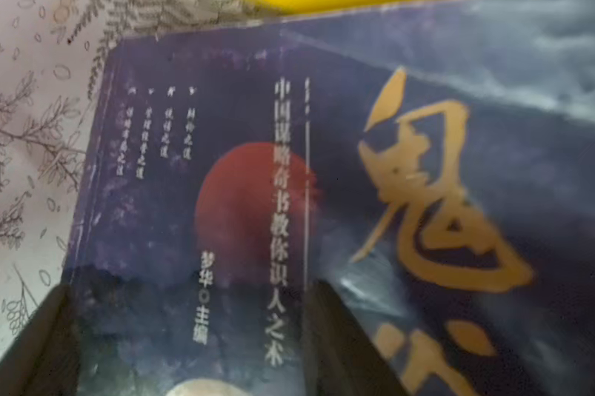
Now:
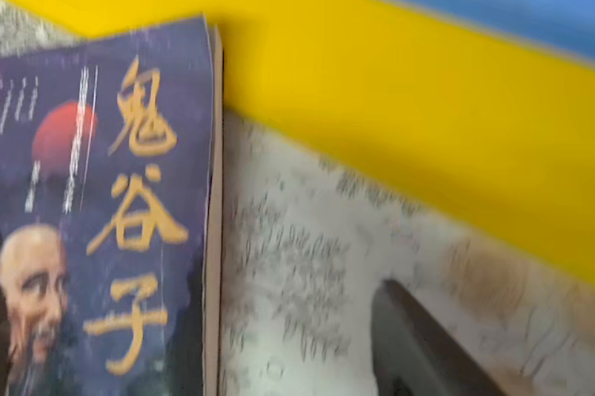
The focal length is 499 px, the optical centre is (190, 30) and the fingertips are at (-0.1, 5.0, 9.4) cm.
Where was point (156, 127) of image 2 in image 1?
[468, 233]
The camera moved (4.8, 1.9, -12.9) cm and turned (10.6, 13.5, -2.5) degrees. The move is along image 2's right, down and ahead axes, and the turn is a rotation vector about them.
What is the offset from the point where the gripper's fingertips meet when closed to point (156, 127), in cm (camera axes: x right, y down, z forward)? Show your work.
In image 1: (468, 233)
Lens distortion: small
Corrected for the turn = (468, 233) rotated by (-10.6, -13.5, 2.5) degrees = (337, 334)
Shift in y = 334 - 127 = 207 px
Pixels from centre = 334 - 30 = 304 px
Depth = (focal length * move down - pixels from centre * move ahead) / shift = (499 * 1.9 - 304 * (-12.9)) / 207 = (948.1 - (-3921.6)) / 207 = 4869.7 / 207 = 23.5 cm
Right of the camera ~ -1.6 cm
Down from the camera ~ 4.3 cm
From the fingertips = (right, down, depth) - fingertips = (-1.6, 4.3, 23.5) - (-0.1, 5.0, 9.4) = (-1.5, -0.7, 14.1) cm
Would closing now pinch that exact spot? no
